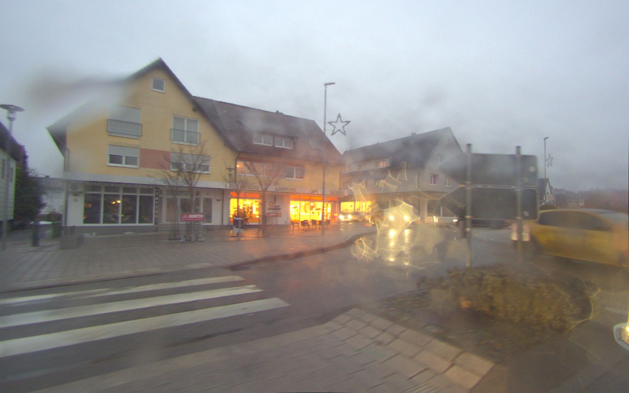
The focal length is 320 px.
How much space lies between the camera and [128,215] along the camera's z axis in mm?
23627

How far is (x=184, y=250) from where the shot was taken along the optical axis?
32.7ft

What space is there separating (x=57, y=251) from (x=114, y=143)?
15.8 meters

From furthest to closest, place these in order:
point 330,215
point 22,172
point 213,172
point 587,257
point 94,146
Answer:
1. point 22,172
2. point 330,215
3. point 213,172
4. point 94,146
5. point 587,257

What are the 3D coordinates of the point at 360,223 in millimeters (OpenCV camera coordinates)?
(4303, 2312, 32039)

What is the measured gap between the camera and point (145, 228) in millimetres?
24013

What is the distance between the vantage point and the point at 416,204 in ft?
138

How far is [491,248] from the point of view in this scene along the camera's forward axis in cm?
1081

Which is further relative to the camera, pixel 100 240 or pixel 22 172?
pixel 22 172

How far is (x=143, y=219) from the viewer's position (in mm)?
24280

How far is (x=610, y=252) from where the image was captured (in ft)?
24.5

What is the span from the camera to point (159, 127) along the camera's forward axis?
80.8 feet

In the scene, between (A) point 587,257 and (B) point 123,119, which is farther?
(B) point 123,119

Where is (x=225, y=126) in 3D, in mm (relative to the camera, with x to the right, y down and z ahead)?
(-8323, -6358, 29373)

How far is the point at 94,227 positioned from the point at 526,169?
25455 mm

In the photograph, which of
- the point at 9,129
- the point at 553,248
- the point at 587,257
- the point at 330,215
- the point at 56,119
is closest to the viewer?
the point at 587,257

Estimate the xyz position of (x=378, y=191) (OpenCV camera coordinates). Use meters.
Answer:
(8.79, -1.02, 45.96)

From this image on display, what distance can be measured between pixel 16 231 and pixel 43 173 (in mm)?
9288

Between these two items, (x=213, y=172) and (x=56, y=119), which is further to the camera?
(x=213, y=172)

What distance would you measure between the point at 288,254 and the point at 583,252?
7556 millimetres

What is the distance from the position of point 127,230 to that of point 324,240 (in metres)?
17.5

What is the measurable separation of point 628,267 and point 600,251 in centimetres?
59

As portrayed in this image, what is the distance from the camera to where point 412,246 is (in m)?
11.5
